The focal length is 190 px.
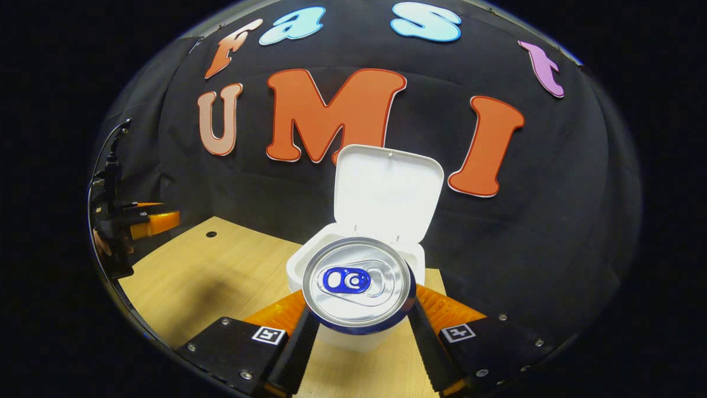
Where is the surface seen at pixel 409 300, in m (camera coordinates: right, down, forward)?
(0.033, 0.070, 0.095)

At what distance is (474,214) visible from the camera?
1.486 feet

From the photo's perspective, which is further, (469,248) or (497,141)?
(469,248)

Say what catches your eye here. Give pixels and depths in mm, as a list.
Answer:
- pop can (359, 284): 101 mm

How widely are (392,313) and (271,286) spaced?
19.97 inches

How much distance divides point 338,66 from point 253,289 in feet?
2.320

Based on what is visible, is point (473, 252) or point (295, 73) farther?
point (473, 252)

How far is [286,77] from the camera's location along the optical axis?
35.6 cm

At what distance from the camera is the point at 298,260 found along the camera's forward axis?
0.834 feet

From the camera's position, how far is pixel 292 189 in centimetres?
54.2

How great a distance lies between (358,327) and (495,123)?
0.504 metres

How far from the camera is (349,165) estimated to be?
32.5 centimetres

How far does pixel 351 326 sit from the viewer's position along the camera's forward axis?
0.084 metres

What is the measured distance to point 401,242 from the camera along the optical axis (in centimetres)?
34.3

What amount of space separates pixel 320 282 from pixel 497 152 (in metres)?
0.486

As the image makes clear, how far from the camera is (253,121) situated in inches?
17.26

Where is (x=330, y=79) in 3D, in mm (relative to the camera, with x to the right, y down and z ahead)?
(-58, -319, 353)
